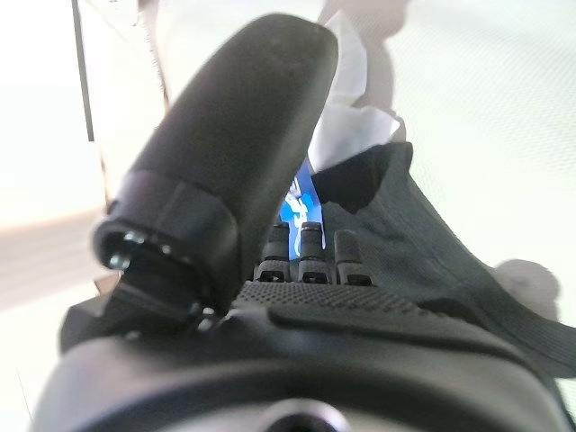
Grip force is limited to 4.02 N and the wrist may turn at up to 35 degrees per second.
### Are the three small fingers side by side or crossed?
side by side

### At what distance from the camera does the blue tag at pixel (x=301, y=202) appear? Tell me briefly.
Depth: 28.1 centimeters.

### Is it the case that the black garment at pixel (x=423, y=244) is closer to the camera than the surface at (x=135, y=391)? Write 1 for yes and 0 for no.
0

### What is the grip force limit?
4.02 N

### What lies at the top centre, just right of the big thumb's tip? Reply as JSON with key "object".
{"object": "crumpled white sheet"}

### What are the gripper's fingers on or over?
dark fabric with something blue

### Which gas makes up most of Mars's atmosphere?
carbon dioxide

